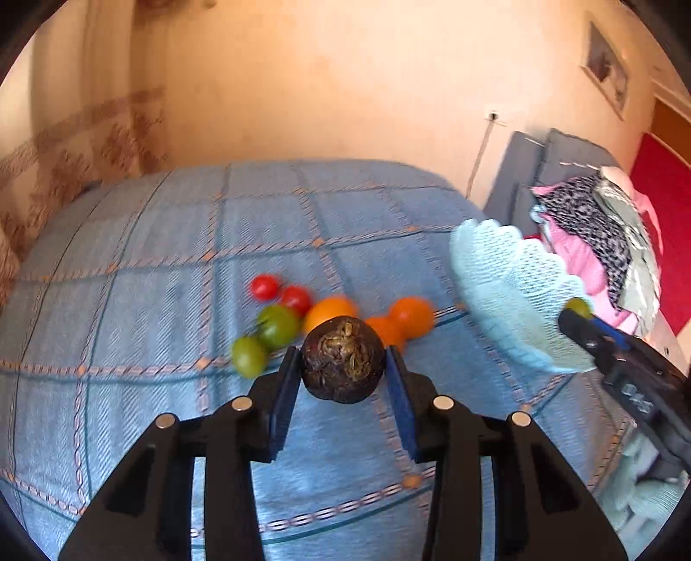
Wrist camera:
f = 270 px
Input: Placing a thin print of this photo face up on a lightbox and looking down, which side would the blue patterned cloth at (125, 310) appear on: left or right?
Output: left
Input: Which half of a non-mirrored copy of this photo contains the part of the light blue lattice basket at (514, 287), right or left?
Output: right
